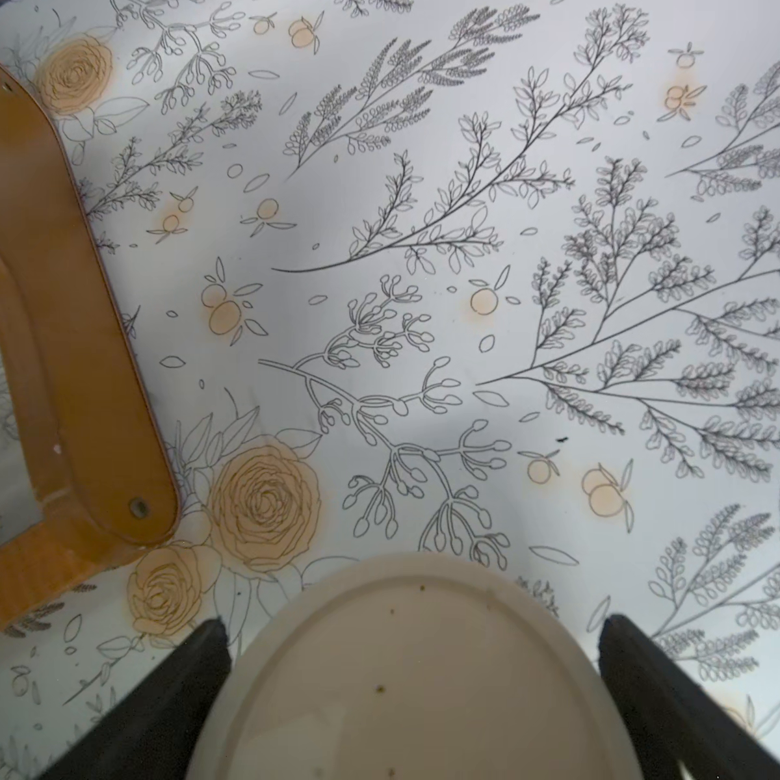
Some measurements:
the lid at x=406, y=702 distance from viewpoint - 7.3 centimetres
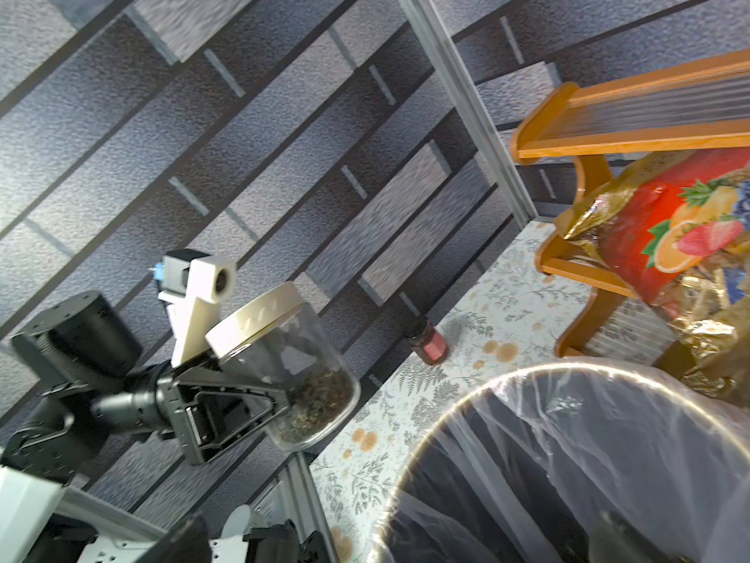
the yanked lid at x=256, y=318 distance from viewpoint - 29.9 centimetres
